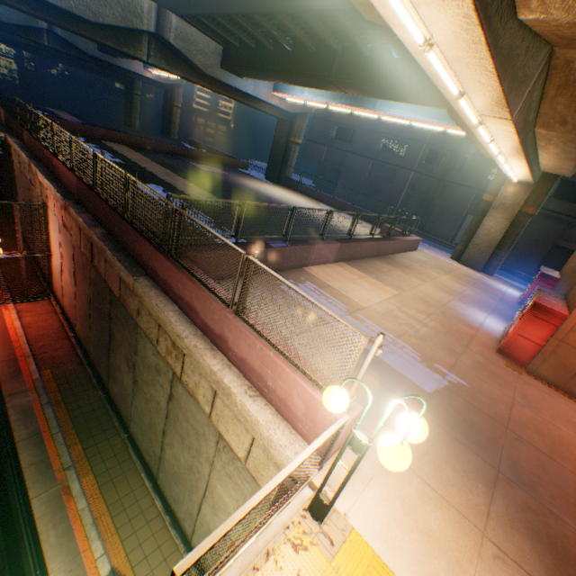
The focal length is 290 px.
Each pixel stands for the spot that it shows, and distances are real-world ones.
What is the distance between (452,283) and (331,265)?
7.72 metres

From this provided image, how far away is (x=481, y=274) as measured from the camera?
805 inches

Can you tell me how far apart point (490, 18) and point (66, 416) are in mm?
14656

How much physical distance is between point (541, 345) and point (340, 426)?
343 inches

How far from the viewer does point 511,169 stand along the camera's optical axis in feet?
49.3

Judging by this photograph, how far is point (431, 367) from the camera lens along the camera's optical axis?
7.57 m

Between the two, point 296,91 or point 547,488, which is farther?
point 296,91

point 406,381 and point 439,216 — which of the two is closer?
point 406,381

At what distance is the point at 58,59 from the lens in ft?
200

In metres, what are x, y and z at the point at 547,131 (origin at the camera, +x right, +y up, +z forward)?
(8.70, 5.23, 9.65)

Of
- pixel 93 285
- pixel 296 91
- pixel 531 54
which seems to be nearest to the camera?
pixel 531 54

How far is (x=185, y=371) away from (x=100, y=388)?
283 inches

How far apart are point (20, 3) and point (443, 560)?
2599cm

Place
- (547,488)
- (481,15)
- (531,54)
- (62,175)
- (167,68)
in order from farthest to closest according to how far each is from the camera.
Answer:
1. (167,68)
2. (62,175)
3. (531,54)
4. (547,488)
5. (481,15)

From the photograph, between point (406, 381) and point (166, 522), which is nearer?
point (406, 381)

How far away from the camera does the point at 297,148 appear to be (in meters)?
31.3

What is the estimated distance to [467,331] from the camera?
1042 centimetres

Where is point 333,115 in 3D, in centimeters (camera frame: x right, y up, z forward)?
(610, 2311, 3862)

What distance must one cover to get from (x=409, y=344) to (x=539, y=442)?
3.33 m

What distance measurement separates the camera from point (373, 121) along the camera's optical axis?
35.2 metres

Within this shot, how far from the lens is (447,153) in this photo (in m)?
32.4

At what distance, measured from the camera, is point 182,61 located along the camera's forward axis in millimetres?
20625

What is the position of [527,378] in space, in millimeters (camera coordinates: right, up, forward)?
(7131, -2689, 8562)
